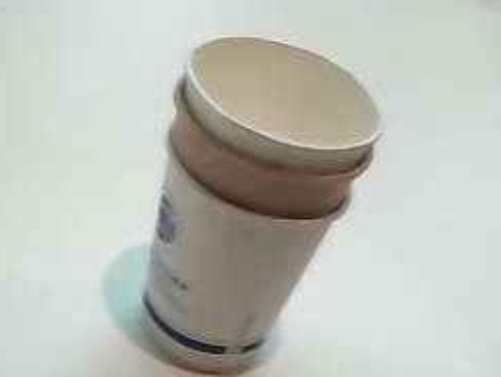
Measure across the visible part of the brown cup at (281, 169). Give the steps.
Actual size ≈ 6.6 cm
Opposite edges: (169, 129), (349, 194)
Size in the image = sqrt((349 - 169)^2 + (194 - 129)^2) = 191 px
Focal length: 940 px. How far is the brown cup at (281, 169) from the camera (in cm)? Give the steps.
Distance from the camera = focal length * actual size / size in the image = 940 * 6.6 / 191 = 32.5 cm
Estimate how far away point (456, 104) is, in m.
0.661
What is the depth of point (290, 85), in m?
0.355
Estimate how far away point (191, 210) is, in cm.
32.9
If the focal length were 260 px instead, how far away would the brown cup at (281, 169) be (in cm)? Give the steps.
Distance from the camera = focal length * actual size / size in the image = 260 * 6.6 / 191 = 9.0 cm
